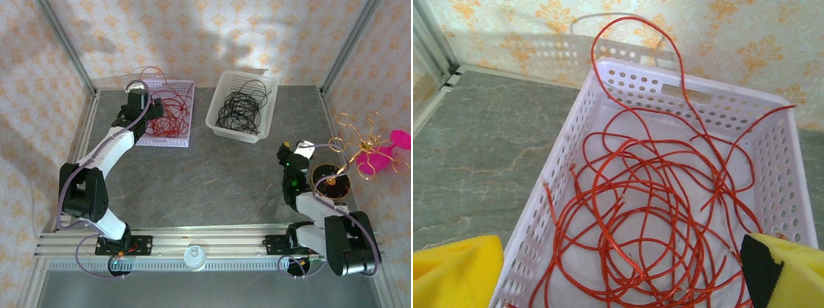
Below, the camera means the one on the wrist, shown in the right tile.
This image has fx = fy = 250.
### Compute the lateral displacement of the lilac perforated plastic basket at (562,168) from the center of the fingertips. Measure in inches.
Left 2.4 inches.

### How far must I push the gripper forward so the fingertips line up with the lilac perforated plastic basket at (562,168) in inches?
6.8 inches.

